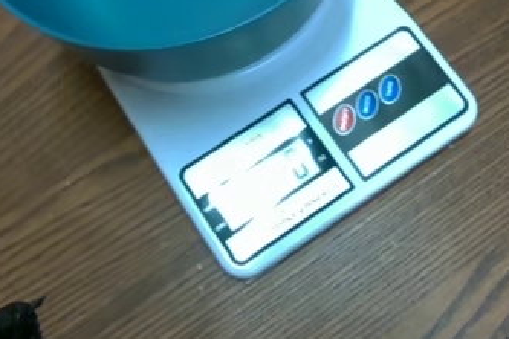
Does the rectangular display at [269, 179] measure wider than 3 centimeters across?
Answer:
Yes.
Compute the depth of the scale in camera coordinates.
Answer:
Around 24.9 centimeters.
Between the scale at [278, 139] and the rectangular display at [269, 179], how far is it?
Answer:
Around 2.1 centimeters.
